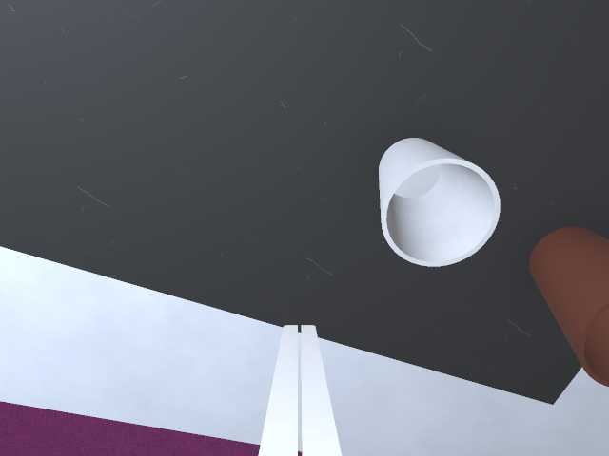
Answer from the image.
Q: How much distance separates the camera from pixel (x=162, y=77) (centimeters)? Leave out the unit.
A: 31.2
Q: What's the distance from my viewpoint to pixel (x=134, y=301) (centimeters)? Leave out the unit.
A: 38.8
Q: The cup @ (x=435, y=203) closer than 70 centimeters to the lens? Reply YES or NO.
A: YES
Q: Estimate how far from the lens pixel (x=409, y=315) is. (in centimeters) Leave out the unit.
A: 39.2
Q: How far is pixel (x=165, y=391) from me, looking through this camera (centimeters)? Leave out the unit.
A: 42.9
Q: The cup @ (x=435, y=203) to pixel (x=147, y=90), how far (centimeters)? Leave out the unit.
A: 20.8
